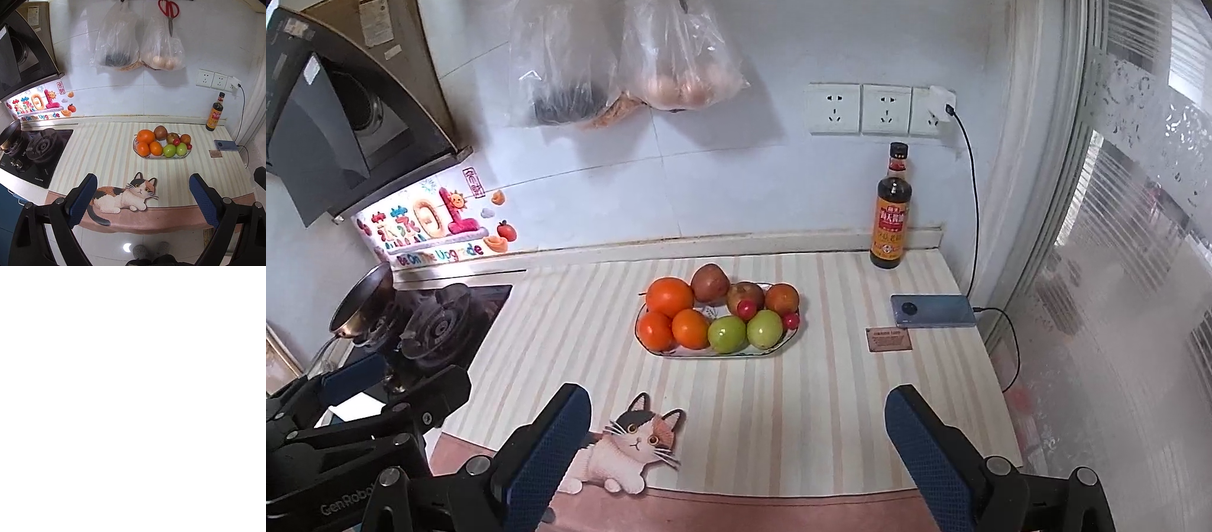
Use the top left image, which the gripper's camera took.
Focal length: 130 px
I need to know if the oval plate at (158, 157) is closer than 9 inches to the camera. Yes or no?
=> no
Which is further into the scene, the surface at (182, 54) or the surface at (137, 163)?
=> the surface at (137, 163)
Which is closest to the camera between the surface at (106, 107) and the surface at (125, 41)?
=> the surface at (125, 41)
